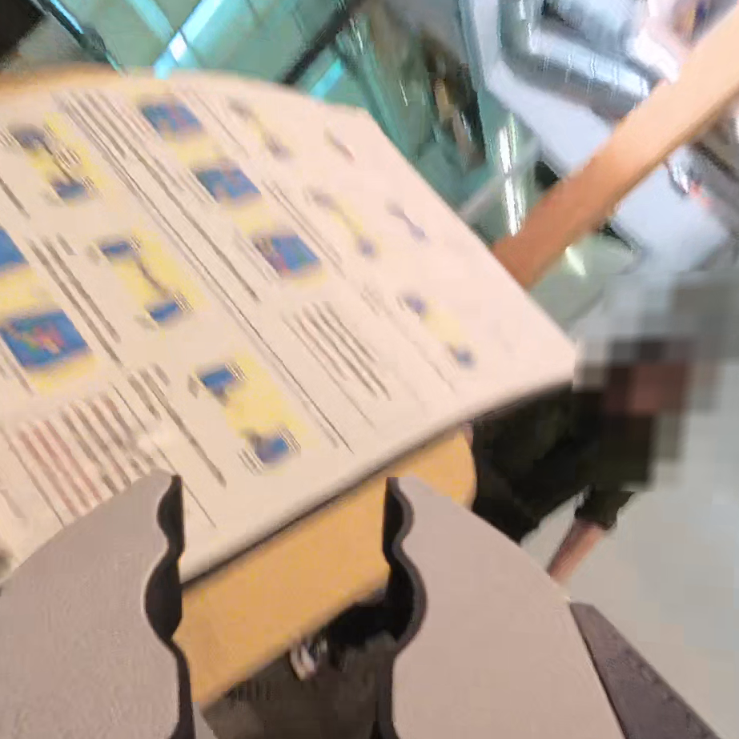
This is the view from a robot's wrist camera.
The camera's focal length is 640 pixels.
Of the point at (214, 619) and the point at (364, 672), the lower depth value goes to the point at (214, 619).
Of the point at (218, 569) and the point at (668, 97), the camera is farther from the point at (668, 97).
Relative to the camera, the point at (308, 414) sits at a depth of 30.7 cm.
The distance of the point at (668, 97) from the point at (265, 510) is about 288.2 cm.
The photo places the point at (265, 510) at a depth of 26.6 cm.
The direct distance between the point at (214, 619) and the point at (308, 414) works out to 11.0 cm.
